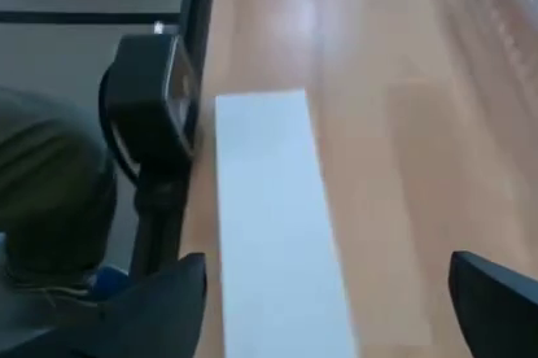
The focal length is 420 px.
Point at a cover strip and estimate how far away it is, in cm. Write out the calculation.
Location: (280, 270)
Edges: (221, 269), (338, 263)
Size in pixels = √((338 - 221)² + (269 - 263)²) = 117 px
Real size ≈ 5.6 cm
Depth = focal length · real size / size in pixels = 420 · 5.6 / 117 = 20.1 cm
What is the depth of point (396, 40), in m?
0.29
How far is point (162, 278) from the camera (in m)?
0.09
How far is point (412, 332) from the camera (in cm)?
19.1
